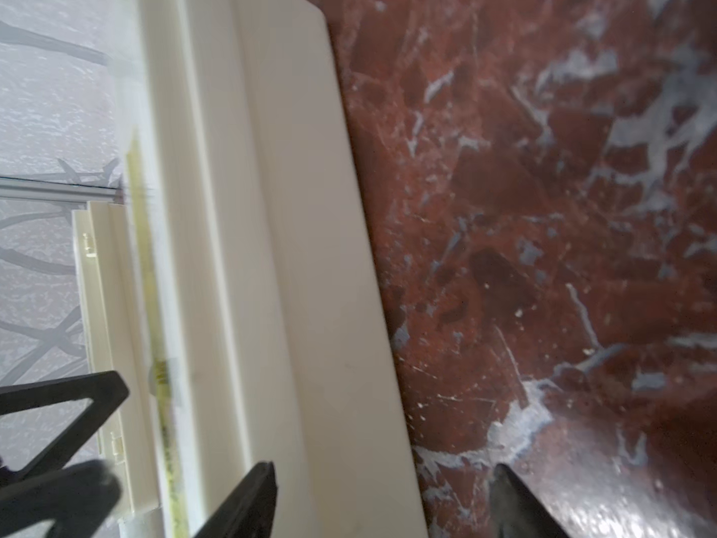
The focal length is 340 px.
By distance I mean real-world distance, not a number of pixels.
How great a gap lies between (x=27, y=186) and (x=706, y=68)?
1015 mm

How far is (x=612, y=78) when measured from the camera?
9.5 centimetres

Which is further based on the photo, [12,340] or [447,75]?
[12,340]

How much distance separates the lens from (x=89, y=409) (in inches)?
7.04

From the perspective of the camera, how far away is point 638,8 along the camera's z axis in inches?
3.55

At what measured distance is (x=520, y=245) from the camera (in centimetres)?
11.6

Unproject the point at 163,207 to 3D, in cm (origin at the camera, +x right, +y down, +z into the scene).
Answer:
(-6.1, -1.8, 11.2)

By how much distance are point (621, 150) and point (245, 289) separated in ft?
0.395

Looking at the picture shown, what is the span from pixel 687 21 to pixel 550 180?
0.045m

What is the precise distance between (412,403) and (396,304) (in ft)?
0.143

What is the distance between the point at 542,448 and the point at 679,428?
0.040 metres

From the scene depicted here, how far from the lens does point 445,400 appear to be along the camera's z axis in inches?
5.57

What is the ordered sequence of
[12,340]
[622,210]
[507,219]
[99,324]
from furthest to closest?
[12,340] > [99,324] > [507,219] > [622,210]

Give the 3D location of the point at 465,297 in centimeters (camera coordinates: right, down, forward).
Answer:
(4.3, 1.1, 13.3)

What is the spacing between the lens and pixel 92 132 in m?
0.656

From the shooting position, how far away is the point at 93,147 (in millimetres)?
695

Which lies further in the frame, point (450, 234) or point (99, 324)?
point (99, 324)

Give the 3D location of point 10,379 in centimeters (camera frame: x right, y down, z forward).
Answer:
(-65.8, 19.7, 67.6)

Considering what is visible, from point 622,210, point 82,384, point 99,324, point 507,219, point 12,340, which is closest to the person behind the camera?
point 622,210

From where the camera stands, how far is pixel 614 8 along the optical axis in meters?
0.094

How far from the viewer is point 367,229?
0.175 meters

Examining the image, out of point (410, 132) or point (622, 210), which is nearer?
point (622, 210)

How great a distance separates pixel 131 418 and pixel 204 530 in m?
0.345
